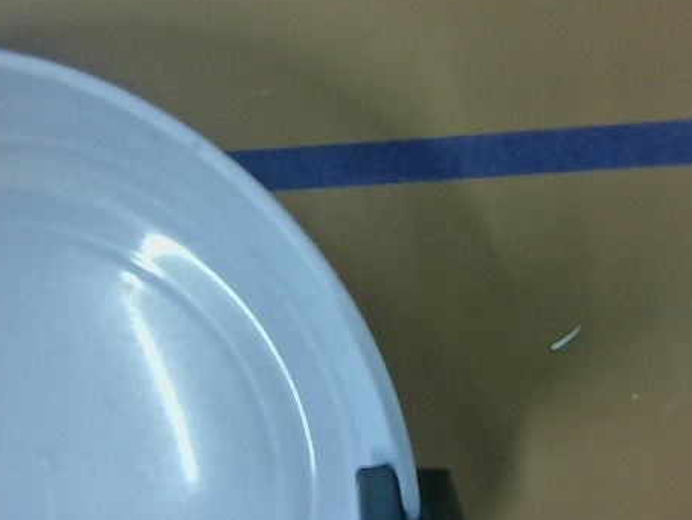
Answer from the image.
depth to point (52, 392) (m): 0.183
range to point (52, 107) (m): 0.164
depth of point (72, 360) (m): 0.181
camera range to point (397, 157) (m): 0.163
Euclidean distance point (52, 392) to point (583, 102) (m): 0.148
